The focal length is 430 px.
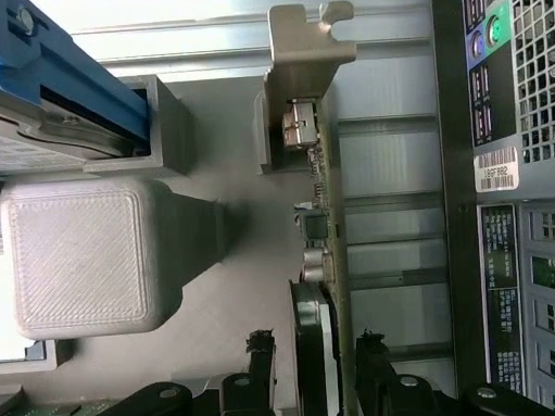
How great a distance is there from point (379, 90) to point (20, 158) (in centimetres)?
16.4

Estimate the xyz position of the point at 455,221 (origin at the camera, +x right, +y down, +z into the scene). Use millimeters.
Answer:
(86, 6, 203)

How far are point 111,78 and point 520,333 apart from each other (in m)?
0.21

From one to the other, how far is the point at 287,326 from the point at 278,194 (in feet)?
0.22

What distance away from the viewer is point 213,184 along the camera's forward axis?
0.707 ft

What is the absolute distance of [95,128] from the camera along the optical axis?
139mm

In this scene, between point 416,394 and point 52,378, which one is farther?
point 52,378

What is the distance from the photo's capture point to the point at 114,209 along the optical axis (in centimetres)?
7.5

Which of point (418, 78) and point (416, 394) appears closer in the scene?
point (416, 394)

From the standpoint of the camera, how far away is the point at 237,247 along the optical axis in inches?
8.45

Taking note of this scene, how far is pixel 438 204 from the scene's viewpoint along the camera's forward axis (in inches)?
8.50

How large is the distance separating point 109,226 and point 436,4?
19.1 cm

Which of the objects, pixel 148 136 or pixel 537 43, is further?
pixel 148 136

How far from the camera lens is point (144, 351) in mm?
213

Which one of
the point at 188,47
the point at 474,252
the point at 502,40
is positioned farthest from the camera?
the point at 188,47

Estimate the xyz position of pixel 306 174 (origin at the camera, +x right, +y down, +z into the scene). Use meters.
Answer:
(0.015, -0.017, 0.214)

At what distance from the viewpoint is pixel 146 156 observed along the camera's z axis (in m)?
0.18

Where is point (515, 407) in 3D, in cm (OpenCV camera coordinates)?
(5.2, 4.4, 9.0)

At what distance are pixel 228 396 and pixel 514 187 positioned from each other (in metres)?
0.14

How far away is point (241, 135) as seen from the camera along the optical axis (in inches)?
8.49

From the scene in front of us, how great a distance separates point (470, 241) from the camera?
20.2 cm

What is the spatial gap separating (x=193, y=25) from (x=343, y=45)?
150 millimetres

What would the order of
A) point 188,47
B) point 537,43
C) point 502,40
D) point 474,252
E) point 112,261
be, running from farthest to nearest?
point 188,47
point 474,252
point 502,40
point 537,43
point 112,261
